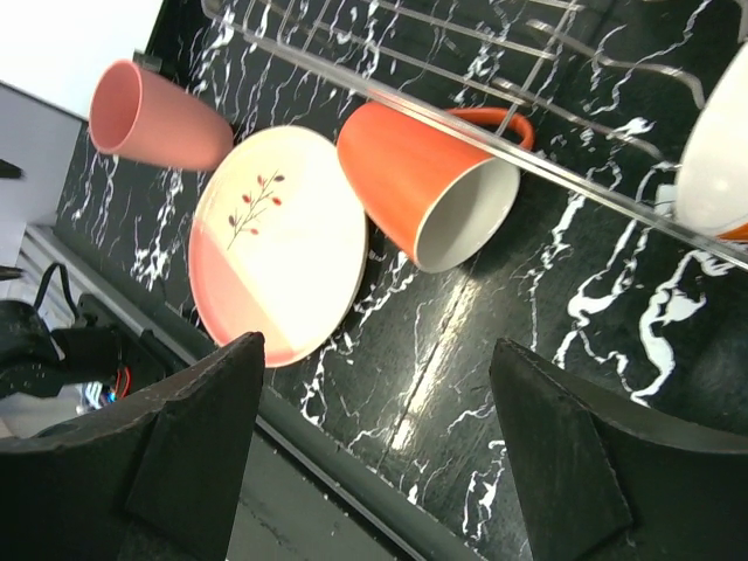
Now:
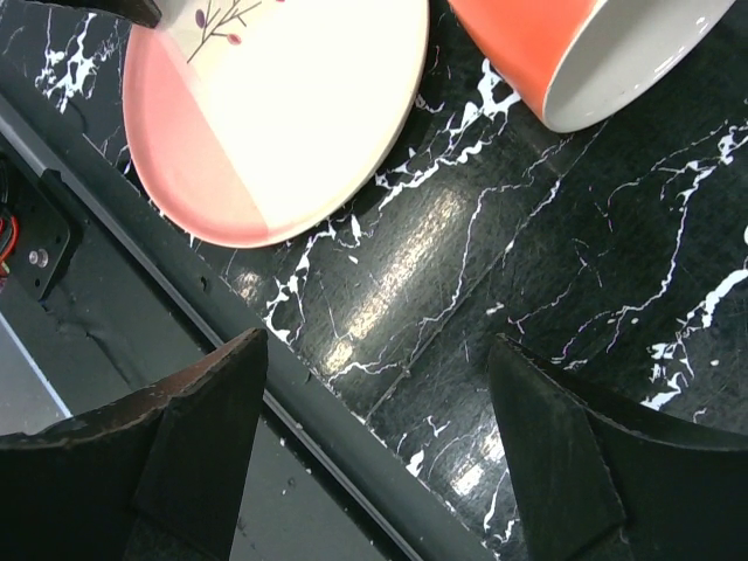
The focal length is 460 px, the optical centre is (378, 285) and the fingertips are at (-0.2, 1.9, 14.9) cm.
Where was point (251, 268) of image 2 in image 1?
[288, 378]
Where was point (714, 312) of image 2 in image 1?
[564, 360]
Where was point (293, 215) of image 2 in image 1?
[308, 339]
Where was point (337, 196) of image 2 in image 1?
[333, 322]
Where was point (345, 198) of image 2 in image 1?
[338, 322]
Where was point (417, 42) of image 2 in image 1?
[362, 221]
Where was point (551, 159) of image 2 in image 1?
[453, 280]
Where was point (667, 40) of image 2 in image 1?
[495, 207]
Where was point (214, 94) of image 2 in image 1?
[247, 267]
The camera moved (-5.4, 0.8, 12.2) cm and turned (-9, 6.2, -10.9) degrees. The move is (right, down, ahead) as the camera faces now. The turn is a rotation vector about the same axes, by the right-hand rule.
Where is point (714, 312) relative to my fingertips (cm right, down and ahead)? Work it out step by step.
Same point in image 1: (564, 360)
Lens distortion: small
Corrected for the turn = (564, 360) rotated by (9, -6.2, 10.9) degrees = (496, 313)
Parallax in x = 496 - 714 = -218 px
Pixels from centre = 496 - 378 = 118 px
Depth = (focal length · move right - pixels from centre · move ahead) / parallax = (460 · (-5.4) - 118 · 12.2) / (-218) = (-2484 - 1439.6) / (-218) = -3923.6 / (-218) = 18.0 cm
Right of the camera ≈ 13.4 cm
Down from the camera ≈ 1.1 cm
Offset = (right, down, depth) - fingertips = (13.4, 1.1, 18.0) - (-0.2, 1.9, 14.9) = (13.6, -0.8, 3.1) cm
Is that point where the fingertips would close? no
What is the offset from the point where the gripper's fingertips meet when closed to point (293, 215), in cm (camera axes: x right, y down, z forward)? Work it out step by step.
Same point in image 1: (308, 339)
Lens distortion: small
Corrected for the turn = (308, 339) rotated by (9, -6.2, 10.9) degrees = (254, 248)
Parallax in x = 254 - 293 = -39 px
Pixels from centre = 254 - 378 = -124 px
Depth = (focal length · move right - pixels from centre · move ahead) / parallax = (460 · (-5.4) - (-124) · 12.2) / (-39) = (-2484 - (-1512.8)) / (-39) = -971.2 / (-39) = 24.9 cm
Right of the camera = (x - centre x) · depth / focal length = (293 - 378) · 24.9 / 460 = -4.6 cm
Down from the camera = (y - centre y) · depth / focal length = (215 - 285) · 24.9 / 460 = -3.8 cm
Offset = (right, down, depth) - fingertips = (-4.6, -3.8, 24.9) - (-0.2, 1.9, 14.9) = (-4.4, -5.7, 10.0) cm
Is that point where the fingertips would close? no
